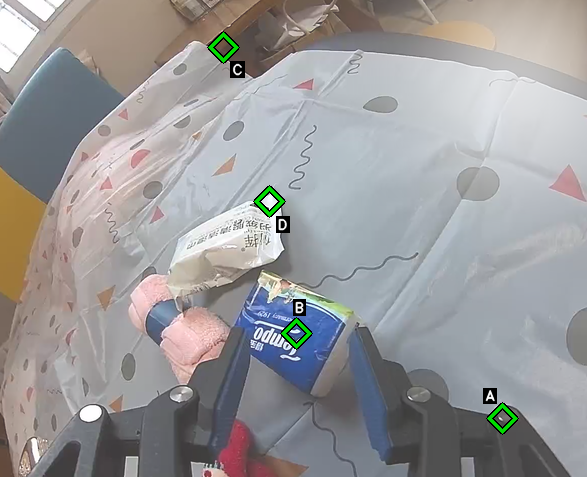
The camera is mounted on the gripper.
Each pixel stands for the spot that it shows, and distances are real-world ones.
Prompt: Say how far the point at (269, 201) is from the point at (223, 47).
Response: 550 mm.

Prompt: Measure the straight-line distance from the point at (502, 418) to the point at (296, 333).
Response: 125 mm.

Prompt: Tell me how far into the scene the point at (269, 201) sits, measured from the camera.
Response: 250 mm.

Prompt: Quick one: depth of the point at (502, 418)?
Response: 59 mm.

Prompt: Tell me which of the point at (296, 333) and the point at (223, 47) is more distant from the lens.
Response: The point at (223, 47).

